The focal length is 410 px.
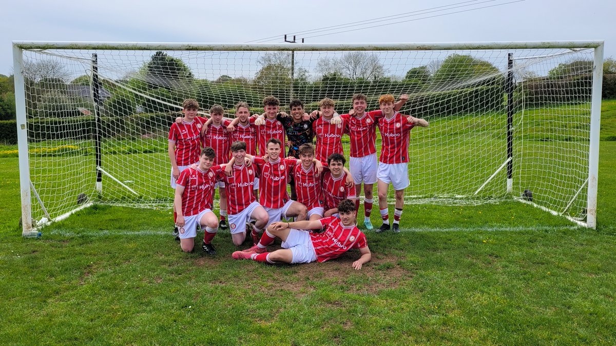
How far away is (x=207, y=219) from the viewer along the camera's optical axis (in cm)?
460

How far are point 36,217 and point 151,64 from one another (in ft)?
9.44

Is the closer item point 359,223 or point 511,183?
point 359,223

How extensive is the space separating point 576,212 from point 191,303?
6059 mm

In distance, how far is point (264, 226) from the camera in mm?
4863

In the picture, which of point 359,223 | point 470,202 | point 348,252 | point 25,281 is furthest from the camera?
point 470,202

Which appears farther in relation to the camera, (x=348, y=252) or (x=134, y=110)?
(x=134, y=110)

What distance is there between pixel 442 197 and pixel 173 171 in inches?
199

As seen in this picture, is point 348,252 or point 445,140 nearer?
point 348,252

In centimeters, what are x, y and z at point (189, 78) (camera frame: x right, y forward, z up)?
(-192, 654, 153)

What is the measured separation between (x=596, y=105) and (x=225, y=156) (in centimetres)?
507

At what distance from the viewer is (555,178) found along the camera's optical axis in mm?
7980

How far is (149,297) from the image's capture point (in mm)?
3545

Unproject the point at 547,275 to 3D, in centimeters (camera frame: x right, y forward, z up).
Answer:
(236, 398, -101)

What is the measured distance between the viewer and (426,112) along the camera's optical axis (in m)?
8.63

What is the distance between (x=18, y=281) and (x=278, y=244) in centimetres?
266

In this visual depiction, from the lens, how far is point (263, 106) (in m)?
7.79

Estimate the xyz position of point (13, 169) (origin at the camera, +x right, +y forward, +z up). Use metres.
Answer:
(-8.95, 12.32, 0.09)

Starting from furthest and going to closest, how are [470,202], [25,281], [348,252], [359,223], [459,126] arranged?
[459,126]
[470,202]
[359,223]
[348,252]
[25,281]

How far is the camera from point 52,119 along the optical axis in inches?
255

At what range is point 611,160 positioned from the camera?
1285 centimetres

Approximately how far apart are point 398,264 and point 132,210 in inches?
183

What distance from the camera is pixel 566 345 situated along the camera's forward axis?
109 inches
